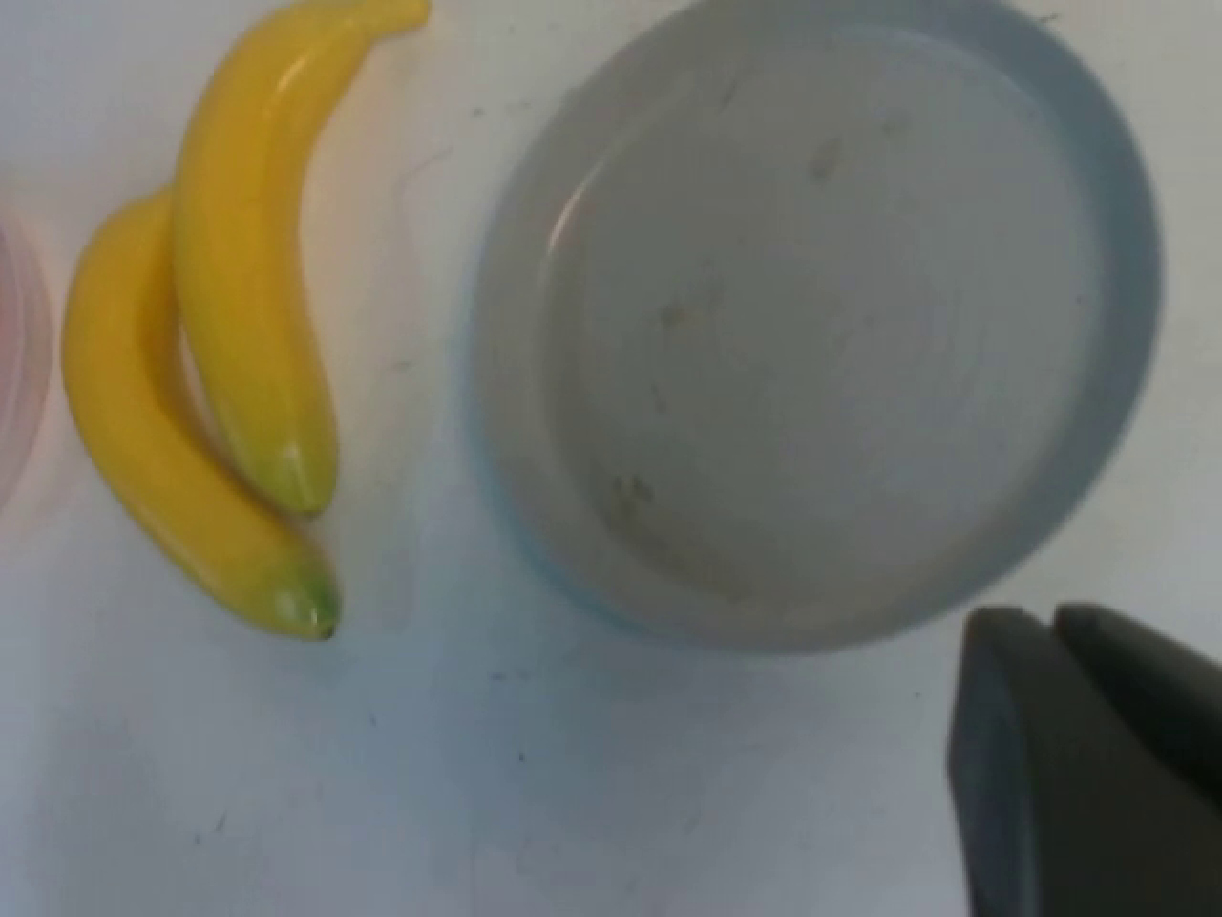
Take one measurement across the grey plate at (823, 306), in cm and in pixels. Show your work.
Actual size: about 19.3 cm
Opposite edges: (470, 326), (1156, 326)
Size in pixels = 1156 - 470 = 686 px
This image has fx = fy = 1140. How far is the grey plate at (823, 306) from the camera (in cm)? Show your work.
Depth = focal length * actual size / size in pixels = 1140 * 19.3 / 686 = 32.1 cm
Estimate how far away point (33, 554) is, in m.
0.431
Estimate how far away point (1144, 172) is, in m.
0.275
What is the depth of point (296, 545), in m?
0.365
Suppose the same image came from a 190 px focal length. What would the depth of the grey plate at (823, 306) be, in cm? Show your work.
Depth = focal length * actual size / size in pixels = 190 * 19.3 / 686 = 5.3 cm
